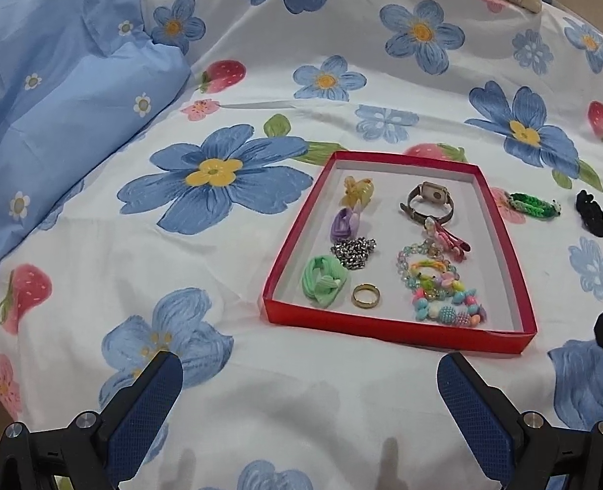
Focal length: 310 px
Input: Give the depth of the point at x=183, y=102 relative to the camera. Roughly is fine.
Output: The distance between the lens and the point at x=183, y=102 is 0.60m.
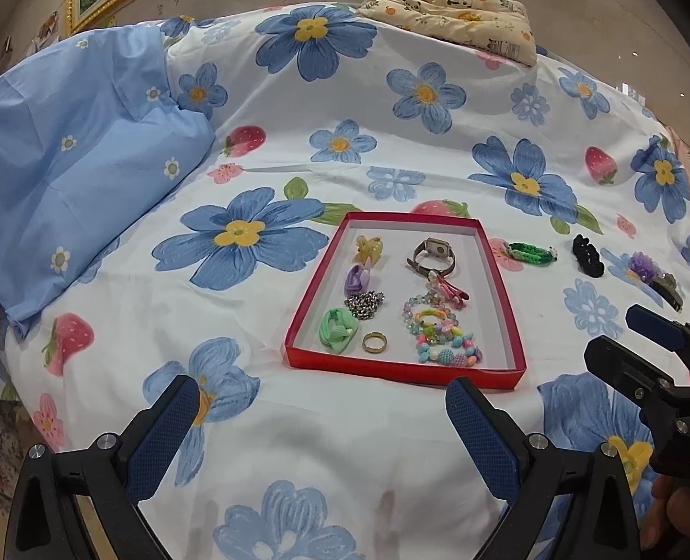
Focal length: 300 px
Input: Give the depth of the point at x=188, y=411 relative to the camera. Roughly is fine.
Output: The distance between the lens and the point at x=188, y=411 is 0.09m.
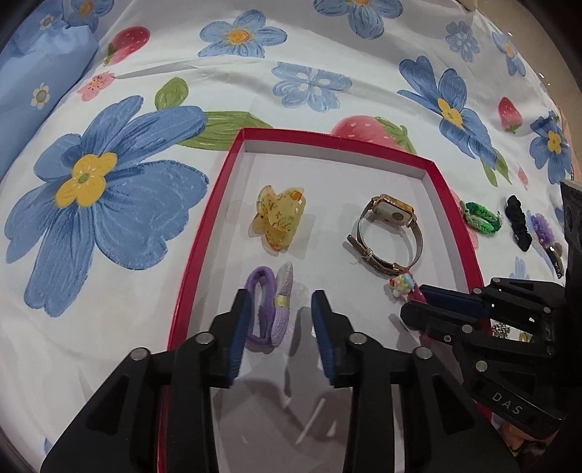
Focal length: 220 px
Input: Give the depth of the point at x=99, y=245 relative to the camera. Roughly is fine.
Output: The distance between the lens and the point at x=99, y=245 is 0.13m.
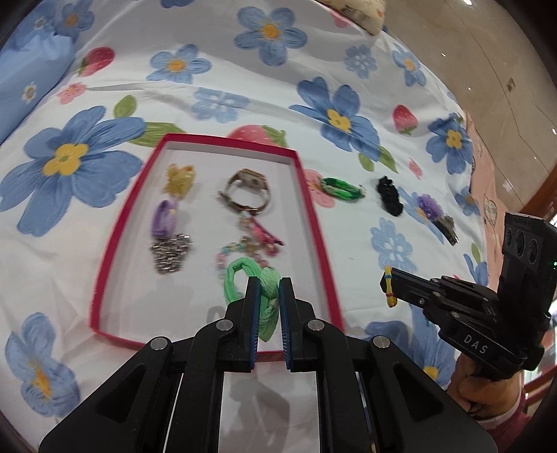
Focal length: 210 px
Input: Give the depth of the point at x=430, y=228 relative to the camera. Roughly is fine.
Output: The distance between the lens and the point at x=430, y=228 is 0.38m.
